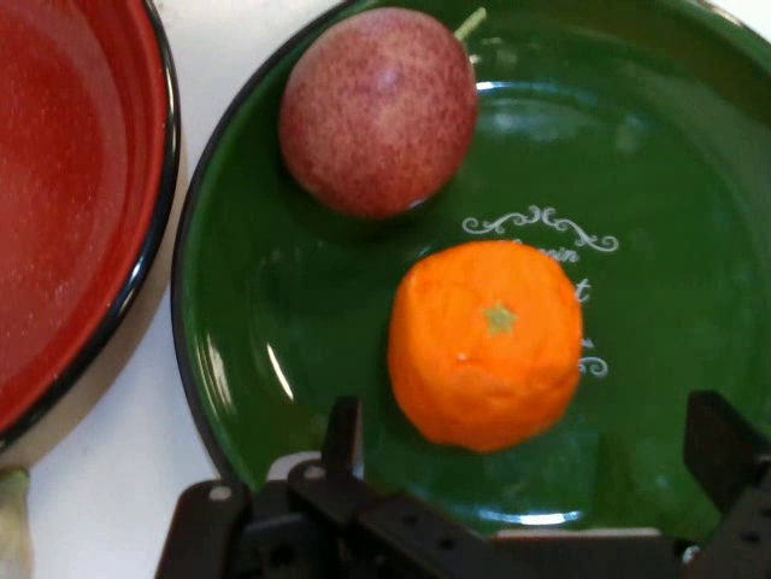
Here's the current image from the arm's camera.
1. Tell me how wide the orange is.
5.6 centimeters
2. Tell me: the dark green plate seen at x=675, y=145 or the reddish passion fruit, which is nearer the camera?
The reddish passion fruit
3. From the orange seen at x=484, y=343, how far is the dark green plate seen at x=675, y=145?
11.9 centimeters
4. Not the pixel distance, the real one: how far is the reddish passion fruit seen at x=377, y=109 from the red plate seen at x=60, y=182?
13.2 centimeters
